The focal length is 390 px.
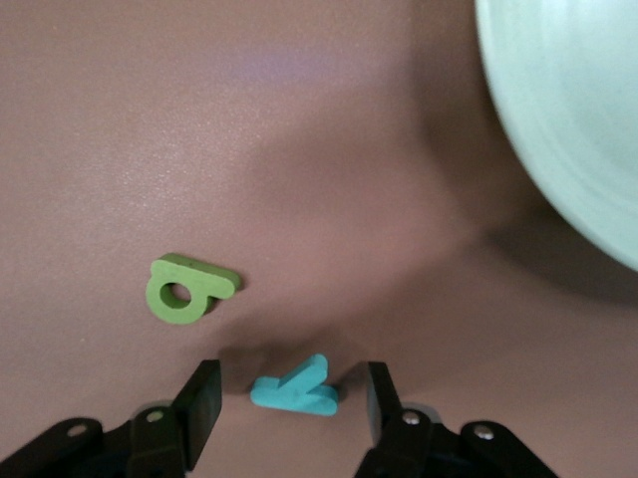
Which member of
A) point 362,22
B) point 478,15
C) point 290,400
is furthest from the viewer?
point 290,400

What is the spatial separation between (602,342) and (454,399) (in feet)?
0.203

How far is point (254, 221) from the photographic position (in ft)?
0.476

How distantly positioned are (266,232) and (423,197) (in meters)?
0.059

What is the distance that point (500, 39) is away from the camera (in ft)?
0.347

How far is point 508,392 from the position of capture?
6.16 inches

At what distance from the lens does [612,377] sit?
15.3 cm

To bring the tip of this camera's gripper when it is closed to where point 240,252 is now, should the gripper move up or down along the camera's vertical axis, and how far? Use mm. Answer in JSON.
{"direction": "up", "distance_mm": 55}

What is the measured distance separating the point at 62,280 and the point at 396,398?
136 mm

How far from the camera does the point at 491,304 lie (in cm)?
14.8

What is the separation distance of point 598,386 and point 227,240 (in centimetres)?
15.9

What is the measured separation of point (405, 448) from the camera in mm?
98

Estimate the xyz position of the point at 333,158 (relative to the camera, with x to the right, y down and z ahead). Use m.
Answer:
(0.004, -0.029, 0.139)

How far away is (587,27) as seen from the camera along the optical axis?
0.399 ft

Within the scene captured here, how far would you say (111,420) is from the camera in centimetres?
16.7

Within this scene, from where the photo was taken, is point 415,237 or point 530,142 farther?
point 415,237

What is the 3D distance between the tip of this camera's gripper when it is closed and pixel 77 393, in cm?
9.4

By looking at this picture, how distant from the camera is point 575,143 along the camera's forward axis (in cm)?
12.6

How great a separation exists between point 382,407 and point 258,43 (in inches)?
5.02

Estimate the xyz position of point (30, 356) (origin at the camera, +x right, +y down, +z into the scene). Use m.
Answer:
(-0.123, 0.049, 0.161)

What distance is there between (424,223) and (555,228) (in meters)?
0.048

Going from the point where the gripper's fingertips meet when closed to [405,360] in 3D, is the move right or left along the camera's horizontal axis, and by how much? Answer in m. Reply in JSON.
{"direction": "right", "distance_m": 0.045}

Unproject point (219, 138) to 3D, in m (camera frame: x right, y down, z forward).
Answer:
(-0.037, -0.037, 0.139)

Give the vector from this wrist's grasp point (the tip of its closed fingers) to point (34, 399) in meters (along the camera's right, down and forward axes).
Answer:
(-0.114, 0.009, 0.002)

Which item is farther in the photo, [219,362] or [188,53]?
[219,362]

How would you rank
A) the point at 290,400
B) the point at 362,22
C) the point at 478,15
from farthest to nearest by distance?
the point at 290,400
the point at 362,22
the point at 478,15
